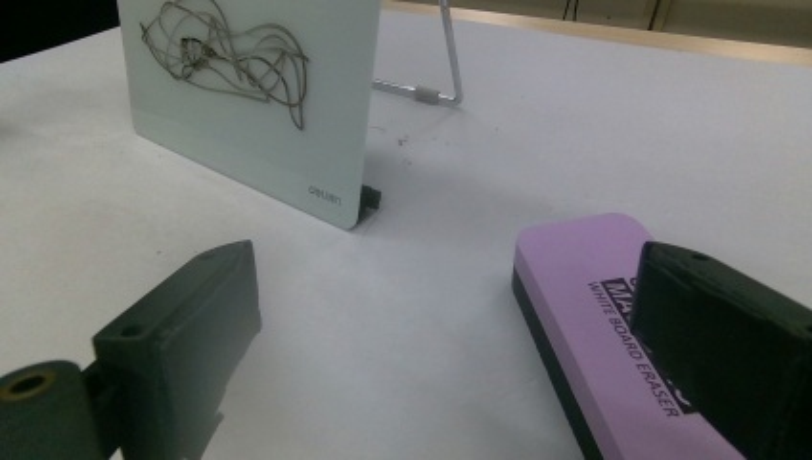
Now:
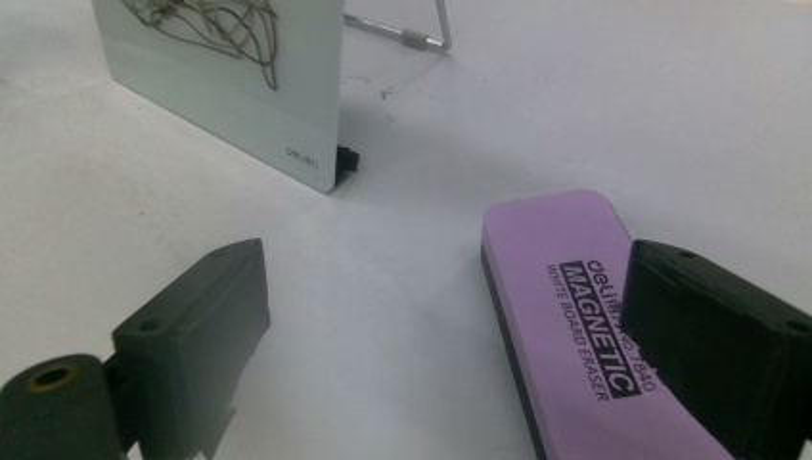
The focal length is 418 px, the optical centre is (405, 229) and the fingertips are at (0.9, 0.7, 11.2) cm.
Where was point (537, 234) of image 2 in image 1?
[573, 253]
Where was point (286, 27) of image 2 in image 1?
[317, 69]
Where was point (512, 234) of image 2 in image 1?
[547, 252]
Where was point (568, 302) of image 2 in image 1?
[617, 317]
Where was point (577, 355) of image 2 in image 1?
[635, 369]
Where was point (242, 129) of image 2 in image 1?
[264, 171]
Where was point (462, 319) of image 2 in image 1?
[498, 347]
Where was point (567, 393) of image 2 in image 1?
[632, 410]
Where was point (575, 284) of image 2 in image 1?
[620, 300]
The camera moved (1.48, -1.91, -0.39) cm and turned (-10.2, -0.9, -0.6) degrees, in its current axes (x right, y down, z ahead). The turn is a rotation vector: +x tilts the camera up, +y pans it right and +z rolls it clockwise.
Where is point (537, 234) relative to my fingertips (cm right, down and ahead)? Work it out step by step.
Same point in image 1: (573, 253)
Lens distortion: small
Without the rotation = (573, 253) rotated by (10.2, 0.9, 0.6) degrees = (582, 180)
Shift in y = 180 - 234 = -54 px
Pixels from centre = 180 - 229 = -49 px
Depth = (focal length × move down - pixels from centre × move ahead) / shift = (418 × (-1.91) - (-49) × (-0.39)) / (-54) = (-798.38 - 19.11) / (-54) = -817.49 / (-54) = 15.1 cm
Right of the camera = (x - centre x) × depth / focal length = (537 - 405) × 15.1 / 418 = 4.8 cm
Down from the camera = (y - centre y) × depth / focal length = (234 - 229) × 15.1 / 418 = 0.2 cm
From the fingertips = (right, down, depth) - fingertips = (4.8, 0.2, 15.1) - (0.9, 0.7, 11.2) = (3.9, -0.5, 3.9) cm
Is that point where the fingertips would close? no
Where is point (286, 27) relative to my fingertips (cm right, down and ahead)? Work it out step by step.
Same point in image 1: (317, 69)
Lens distortion: small
Without the rotation = (317, 69) rotated by (10.2, 0.9, 0.6) degrees = (318, -24)
Shift in y = -24 - 27 = -51 px
Pixels from centre = -24 - 229 = -253 px
Depth = (focal length × move down - pixels from centre × move ahead) / shift = (418 × (-1.91) - (-253) × (-0.39)) / (-51) = (-798.38 - 98.67) / (-51) = -897.05 / (-51) = 17.6 cm
Right of the camera = (x - centre x) × depth / focal length = (286 - 405) × 17.6 / 418 = -5.0 cm
Down from the camera = (y - centre y) × depth / focal length = (27 - 229) × 17.6 / 418 = -8.5 cm
From the fingertips = (right, down, depth) - fingertips = (-5.0, -8.5, 17.6) - (0.9, 0.7, 11.2) = (-5.9, -9.2, 6.4) cm
Is that point where the fingertips would close? no
